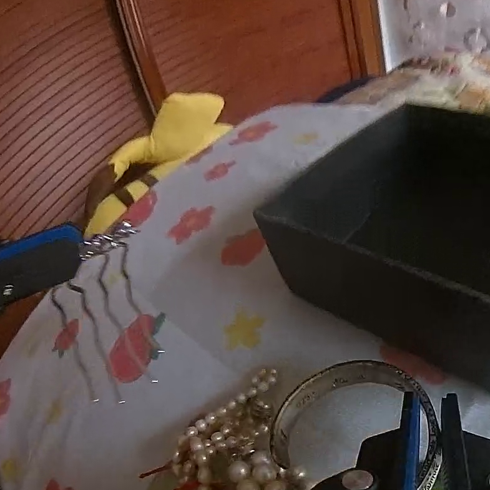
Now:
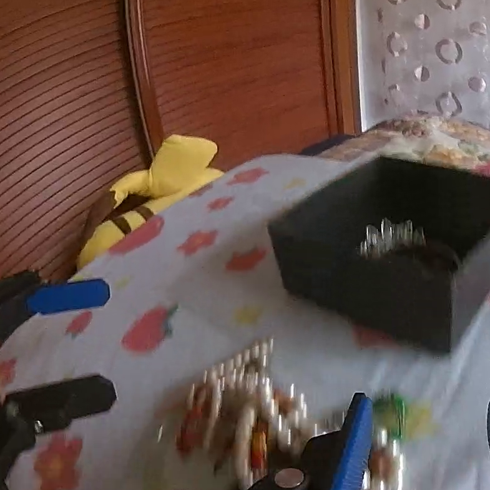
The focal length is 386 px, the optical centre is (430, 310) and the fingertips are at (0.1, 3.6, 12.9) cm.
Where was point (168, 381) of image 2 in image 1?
[154, 428]
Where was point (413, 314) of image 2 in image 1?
[468, 339]
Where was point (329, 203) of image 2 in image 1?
[347, 168]
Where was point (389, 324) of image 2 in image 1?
[431, 348]
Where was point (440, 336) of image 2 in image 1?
out of view
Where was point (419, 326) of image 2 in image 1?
[476, 359]
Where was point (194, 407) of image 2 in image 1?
[181, 474]
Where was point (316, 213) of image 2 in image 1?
[330, 186]
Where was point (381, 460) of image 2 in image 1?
out of view
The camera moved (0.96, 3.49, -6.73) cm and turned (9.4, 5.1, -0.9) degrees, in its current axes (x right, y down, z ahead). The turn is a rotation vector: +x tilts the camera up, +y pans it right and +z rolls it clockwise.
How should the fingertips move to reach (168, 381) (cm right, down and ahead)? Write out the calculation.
Same point in image 1: (154, 428)
Lens distortion: too large to triangulate
Depth ~ 19.7 cm
Right of the camera ~ -16.4 cm
Down from the camera ~ 4.4 cm
Offset = (right, down, depth) - fingertips = (-16.4, 4.4, 19.7) - (0.1, 3.6, 12.9) = (-16.5, 0.8, 6.8) cm
Is that point where the fingertips would close? no
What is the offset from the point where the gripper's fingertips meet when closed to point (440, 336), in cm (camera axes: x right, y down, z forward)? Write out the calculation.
Same point in image 1: out of view, so can't triangulate
Depth ~ 20.2 cm
Right of the camera = (x - centre x) * depth / focal length = (440 - 430) * 20.2 / 386 = 0.5 cm
Down from the camera = (y - centre y) * depth / focal length = (336 - 310) * 20.2 / 386 = 1.4 cm
Offset = (right, down, depth) - fingertips = (0.5, 1.4, 20.2) - (0.1, 3.6, 12.9) = (0.4, -2.2, 7.3) cm
Is that point where the fingertips would close? no
